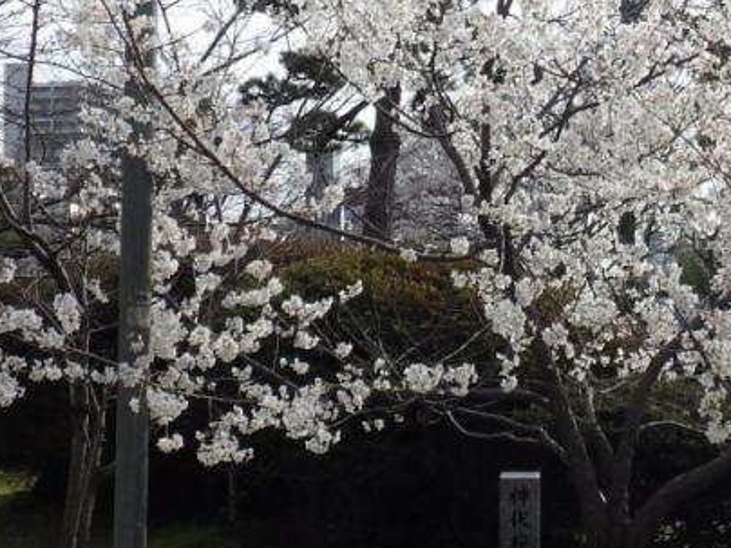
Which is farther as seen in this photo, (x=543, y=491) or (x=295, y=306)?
(x=543, y=491)

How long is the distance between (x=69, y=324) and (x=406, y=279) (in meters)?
2.65

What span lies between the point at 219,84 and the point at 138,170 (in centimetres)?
47

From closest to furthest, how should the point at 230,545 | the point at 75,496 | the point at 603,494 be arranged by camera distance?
the point at 603,494 < the point at 75,496 < the point at 230,545

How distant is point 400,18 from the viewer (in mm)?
4622

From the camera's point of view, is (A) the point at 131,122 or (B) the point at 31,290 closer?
(A) the point at 131,122

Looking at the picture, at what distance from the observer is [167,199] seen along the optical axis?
5546 millimetres

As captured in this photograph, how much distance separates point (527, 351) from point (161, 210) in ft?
5.48

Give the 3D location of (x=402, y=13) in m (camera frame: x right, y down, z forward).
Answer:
(0.12, -0.86, 4.62)

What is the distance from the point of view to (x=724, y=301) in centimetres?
486

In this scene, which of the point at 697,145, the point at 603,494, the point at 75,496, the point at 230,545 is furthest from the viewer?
the point at 230,545

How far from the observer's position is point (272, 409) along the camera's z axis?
15.8 ft

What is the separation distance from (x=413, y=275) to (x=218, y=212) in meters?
1.85

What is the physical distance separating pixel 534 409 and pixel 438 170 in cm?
1067

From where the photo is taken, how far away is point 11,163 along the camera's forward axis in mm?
6438

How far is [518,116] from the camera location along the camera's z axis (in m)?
4.61

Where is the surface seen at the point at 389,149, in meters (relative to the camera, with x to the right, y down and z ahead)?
(0.20, -0.98, 10.97)

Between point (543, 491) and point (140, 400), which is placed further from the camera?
point (543, 491)

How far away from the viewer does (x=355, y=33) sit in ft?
15.5

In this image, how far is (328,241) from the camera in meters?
11.0

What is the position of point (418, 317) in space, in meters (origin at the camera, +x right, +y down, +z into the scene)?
(0.28, 0.23, 7.31)

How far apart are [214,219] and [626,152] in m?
2.01

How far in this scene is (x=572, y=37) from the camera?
476cm
